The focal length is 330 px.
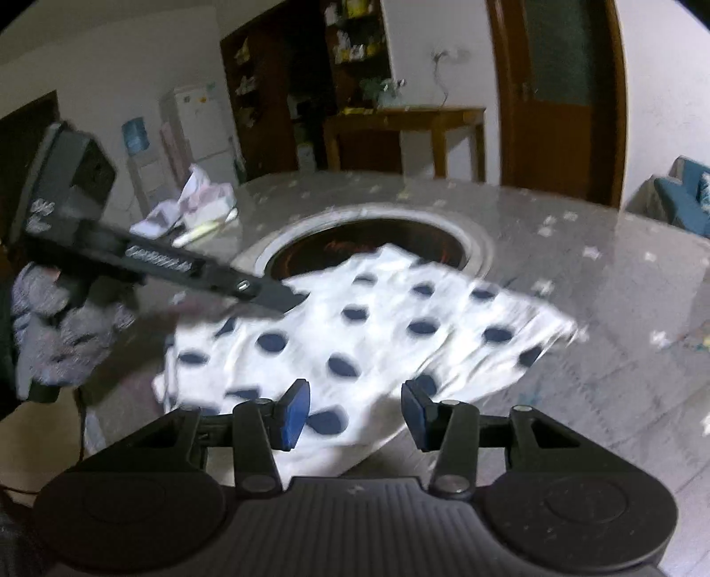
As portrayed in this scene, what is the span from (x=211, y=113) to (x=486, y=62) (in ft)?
9.210

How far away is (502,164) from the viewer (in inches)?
76.38

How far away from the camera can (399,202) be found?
1.707 ft

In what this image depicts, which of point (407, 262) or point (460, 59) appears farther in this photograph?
point (460, 59)

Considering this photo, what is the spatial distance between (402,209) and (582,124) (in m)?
2.072

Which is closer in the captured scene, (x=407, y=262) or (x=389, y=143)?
(x=407, y=262)

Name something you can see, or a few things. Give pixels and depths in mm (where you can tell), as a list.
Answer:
- cloth (382, 329): 221 mm
- gray glove (58, 329)

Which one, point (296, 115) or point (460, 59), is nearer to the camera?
point (460, 59)

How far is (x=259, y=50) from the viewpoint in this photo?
2.631 m

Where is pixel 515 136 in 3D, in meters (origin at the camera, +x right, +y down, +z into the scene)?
(1.112, -1.181, 1.853)

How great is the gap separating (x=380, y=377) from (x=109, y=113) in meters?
3.914

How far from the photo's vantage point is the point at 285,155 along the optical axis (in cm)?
344.8

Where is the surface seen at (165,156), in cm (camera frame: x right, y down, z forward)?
(-206.8, -166.3, 291.6)

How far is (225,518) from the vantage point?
43 millimetres

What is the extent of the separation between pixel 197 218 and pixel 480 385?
53.4 cm

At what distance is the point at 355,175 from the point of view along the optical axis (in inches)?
28.59

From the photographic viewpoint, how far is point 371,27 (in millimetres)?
1932

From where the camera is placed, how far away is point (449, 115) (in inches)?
55.63
